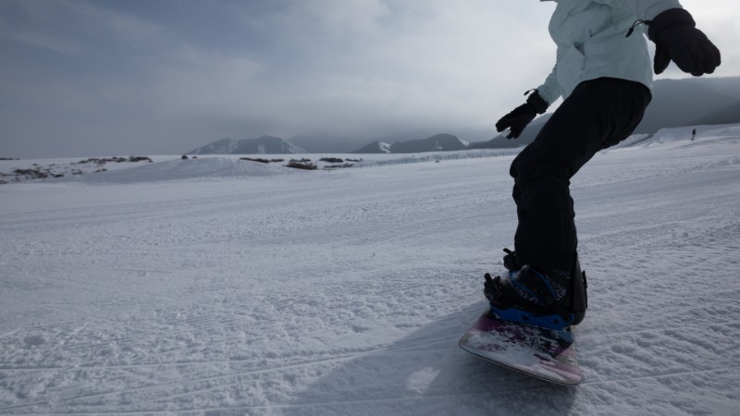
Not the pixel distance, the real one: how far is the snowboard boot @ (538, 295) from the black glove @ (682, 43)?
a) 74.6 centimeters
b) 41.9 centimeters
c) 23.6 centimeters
a
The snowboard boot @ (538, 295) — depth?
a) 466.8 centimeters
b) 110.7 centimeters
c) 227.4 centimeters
b
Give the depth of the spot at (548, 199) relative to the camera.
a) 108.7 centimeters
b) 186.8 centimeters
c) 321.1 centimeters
a
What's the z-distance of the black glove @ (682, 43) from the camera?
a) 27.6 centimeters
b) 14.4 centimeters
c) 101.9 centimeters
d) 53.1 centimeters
c
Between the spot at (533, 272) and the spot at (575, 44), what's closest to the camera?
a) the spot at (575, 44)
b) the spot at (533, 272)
b
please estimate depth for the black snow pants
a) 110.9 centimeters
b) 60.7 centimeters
a
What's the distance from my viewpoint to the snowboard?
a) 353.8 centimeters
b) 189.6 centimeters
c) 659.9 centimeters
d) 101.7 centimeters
d
